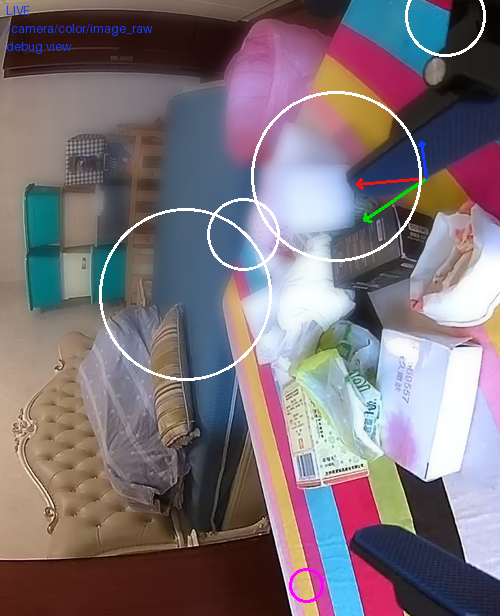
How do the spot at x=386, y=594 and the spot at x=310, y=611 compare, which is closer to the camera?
spot at x=386, y=594

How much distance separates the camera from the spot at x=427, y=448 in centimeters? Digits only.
21.8

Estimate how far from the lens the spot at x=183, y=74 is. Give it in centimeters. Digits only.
361.3

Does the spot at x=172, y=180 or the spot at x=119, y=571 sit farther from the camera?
spot at x=172, y=180

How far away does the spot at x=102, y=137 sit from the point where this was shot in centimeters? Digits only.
306.3

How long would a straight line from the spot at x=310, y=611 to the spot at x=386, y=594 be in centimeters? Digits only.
17.7

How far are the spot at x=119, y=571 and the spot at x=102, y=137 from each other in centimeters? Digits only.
331.9

